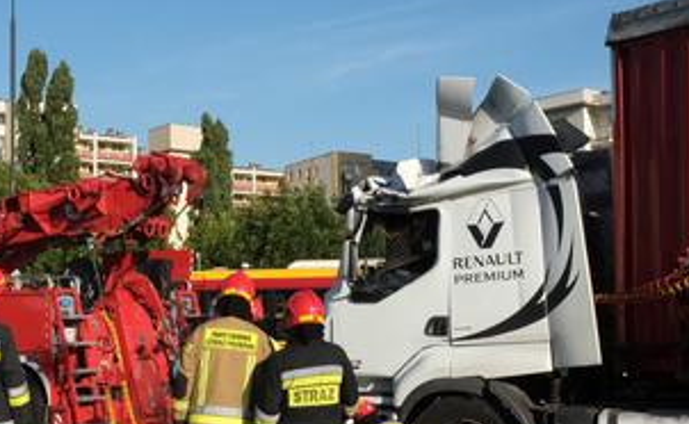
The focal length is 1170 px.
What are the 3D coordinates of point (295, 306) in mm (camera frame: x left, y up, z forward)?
(285, -549, 6768)

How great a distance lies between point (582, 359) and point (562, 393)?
1.73 ft

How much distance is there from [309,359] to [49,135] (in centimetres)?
4018

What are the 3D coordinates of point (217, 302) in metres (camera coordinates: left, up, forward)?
(0.77, -0.55, 7.14)

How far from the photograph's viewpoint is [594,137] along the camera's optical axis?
10.2m

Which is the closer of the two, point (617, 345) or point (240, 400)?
point (240, 400)

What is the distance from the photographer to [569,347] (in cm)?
859

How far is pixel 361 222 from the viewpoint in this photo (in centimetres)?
957

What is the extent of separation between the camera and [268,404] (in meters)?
6.55

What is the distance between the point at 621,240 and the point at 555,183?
64 centimetres

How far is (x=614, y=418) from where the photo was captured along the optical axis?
8.41 meters

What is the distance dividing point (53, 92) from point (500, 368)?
38.8 m

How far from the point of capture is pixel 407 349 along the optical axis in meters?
9.12

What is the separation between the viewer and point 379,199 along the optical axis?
31.1 feet

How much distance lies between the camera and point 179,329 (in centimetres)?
1206

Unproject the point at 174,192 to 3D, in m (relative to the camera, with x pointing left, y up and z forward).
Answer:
(1.83, 0.21, 12.56)

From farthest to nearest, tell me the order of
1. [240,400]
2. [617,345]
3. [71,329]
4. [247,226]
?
[247,226] > [71,329] > [617,345] > [240,400]

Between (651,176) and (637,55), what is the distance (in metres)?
0.92

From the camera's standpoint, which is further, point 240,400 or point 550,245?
point 550,245

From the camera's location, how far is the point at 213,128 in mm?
54186

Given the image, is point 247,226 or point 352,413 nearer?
point 352,413

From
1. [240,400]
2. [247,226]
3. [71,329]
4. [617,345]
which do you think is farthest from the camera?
[247,226]

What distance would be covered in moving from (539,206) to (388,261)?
1345 mm
